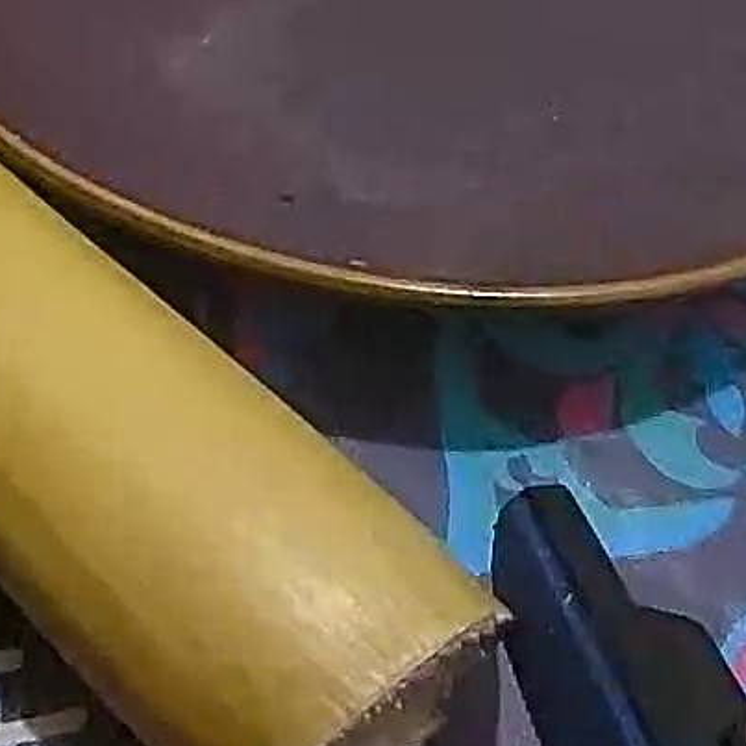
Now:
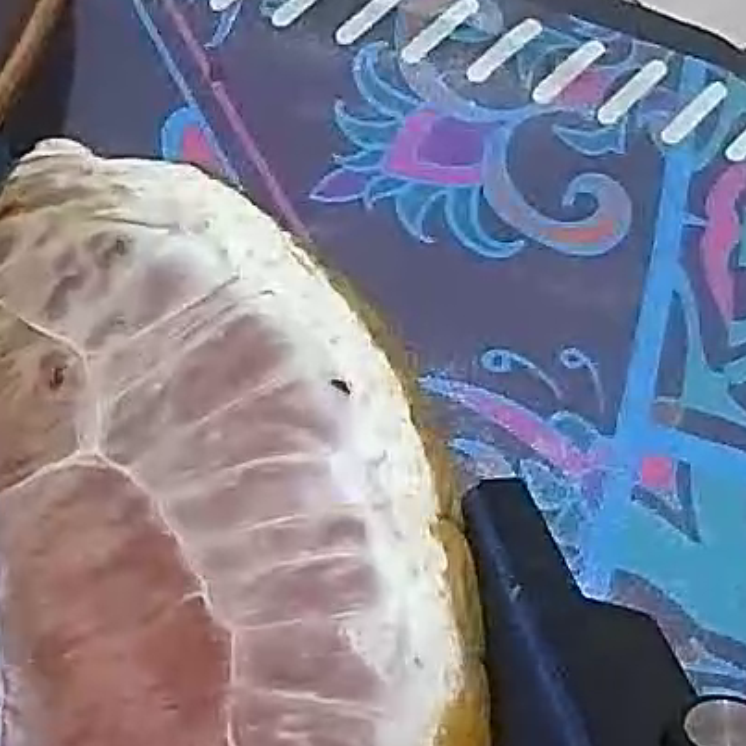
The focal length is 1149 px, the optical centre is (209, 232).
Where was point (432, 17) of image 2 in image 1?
out of view
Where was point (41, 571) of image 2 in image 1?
out of view
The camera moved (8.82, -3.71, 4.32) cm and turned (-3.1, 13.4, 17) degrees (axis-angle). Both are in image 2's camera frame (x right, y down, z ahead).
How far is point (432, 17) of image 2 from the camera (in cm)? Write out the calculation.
Same point in image 1: out of view, so can't triangulate
Depth by eye ≈ 16.8 cm
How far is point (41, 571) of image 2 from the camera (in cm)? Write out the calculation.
Same point in image 1: out of view, so can't triangulate
Depth by eye ≈ 11.0 cm
